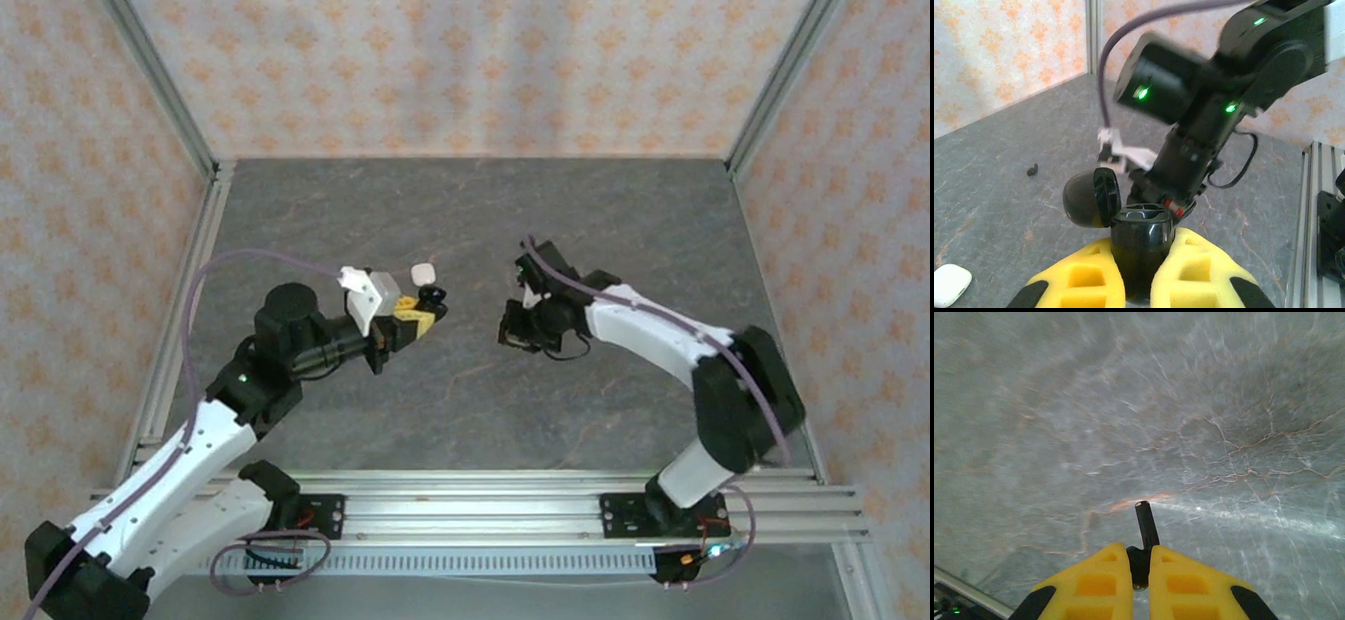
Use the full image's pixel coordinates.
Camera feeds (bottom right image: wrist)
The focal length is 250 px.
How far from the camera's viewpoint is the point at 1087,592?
0.239 feet

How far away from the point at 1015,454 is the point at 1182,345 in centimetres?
17.0

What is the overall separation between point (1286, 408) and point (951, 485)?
35.3cm

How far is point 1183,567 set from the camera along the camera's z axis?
0.239 feet

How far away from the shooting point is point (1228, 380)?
0.124 m

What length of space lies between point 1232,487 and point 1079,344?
128 mm

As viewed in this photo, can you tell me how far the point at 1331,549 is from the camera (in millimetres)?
124

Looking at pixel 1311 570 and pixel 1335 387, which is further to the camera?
pixel 1311 570

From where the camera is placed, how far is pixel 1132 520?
180 millimetres

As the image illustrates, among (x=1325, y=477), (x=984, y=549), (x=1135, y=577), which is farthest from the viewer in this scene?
(x=984, y=549)

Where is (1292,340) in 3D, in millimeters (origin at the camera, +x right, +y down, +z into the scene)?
(65, -53, 107)

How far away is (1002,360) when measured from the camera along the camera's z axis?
0.640 ft

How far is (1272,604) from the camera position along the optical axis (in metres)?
0.148

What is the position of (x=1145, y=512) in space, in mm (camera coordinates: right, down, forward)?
(2, 22, 114)

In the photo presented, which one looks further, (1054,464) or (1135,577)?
(1054,464)

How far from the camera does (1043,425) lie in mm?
195

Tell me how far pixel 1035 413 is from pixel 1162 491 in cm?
11.6
